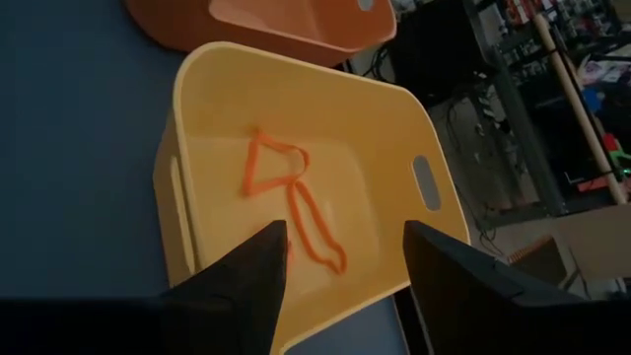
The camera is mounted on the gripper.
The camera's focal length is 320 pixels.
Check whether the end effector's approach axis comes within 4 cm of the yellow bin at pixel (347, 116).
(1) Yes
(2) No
(1)
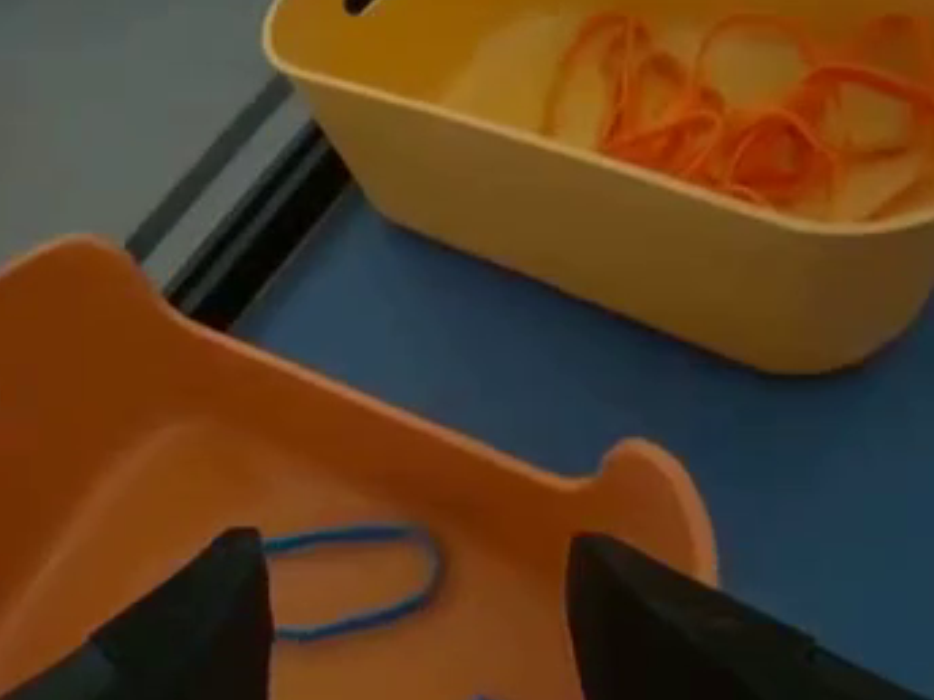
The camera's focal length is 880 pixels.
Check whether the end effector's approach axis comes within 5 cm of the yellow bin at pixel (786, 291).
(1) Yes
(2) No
(2)
